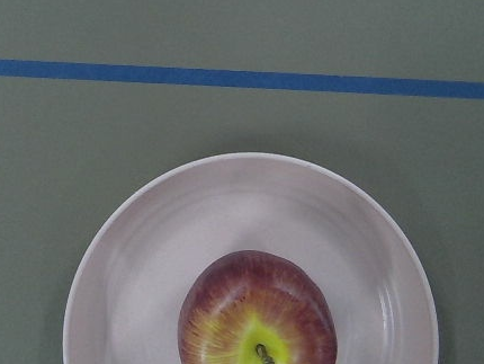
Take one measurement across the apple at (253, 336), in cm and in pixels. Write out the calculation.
Physical size ≈ 7.3 cm
Edge pixels: (178, 336), (335, 336)
Size in pixels = 335 - 178 = 157 px
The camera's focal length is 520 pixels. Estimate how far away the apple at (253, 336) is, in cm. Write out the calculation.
Distance = focal length * physical size / size in pixels = 520 * 7.3 / 157 = 24.2 cm
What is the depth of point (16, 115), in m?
0.313
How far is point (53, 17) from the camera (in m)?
0.317
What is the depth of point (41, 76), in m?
0.315
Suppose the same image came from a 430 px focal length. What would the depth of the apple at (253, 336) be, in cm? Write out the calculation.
Distance = focal length * physical size / size in pixels = 430 * 7.3 / 157 = 20.0 cm
